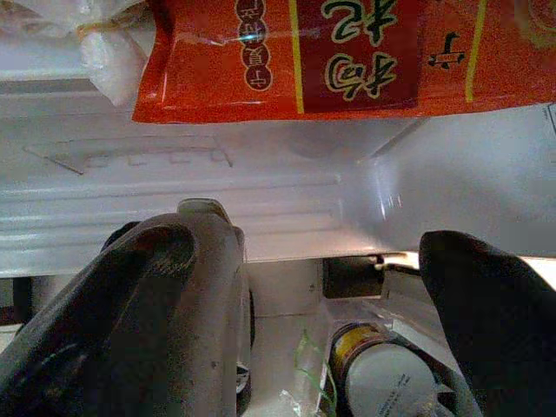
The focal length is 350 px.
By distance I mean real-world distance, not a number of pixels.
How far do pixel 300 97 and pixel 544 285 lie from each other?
83 millimetres

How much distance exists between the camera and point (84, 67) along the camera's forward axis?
116mm

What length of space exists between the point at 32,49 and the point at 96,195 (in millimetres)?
333

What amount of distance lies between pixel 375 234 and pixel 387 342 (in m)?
0.125

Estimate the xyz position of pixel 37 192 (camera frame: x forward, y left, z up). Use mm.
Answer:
(425, 290, 14)

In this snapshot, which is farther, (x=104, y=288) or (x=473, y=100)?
(x=473, y=100)

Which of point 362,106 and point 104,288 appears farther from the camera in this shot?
point 362,106

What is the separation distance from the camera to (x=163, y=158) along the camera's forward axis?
1.394 feet

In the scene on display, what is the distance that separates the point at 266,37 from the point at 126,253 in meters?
0.077

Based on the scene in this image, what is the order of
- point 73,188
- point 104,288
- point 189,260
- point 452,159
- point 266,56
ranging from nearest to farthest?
point 104,288 < point 189,260 < point 266,56 < point 452,159 < point 73,188

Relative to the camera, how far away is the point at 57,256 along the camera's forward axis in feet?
1.389

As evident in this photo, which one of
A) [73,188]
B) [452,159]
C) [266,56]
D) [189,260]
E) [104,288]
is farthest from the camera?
[73,188]

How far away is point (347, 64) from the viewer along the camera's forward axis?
0.362ft

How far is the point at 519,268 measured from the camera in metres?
0.071

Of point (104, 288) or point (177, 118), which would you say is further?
point (177, 118)

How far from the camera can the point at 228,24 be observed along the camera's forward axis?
10.8 centimetres

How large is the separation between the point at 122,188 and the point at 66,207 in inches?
2.82

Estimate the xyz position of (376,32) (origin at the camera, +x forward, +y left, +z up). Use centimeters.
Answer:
(10.5, -3.0, 5.2)

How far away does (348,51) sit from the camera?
0.108 m

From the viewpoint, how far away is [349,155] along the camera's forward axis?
40.0cm

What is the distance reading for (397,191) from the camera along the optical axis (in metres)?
0.397

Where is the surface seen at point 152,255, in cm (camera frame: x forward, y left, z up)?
(7.3, 2.6, -1.1)

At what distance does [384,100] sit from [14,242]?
1.559 ft
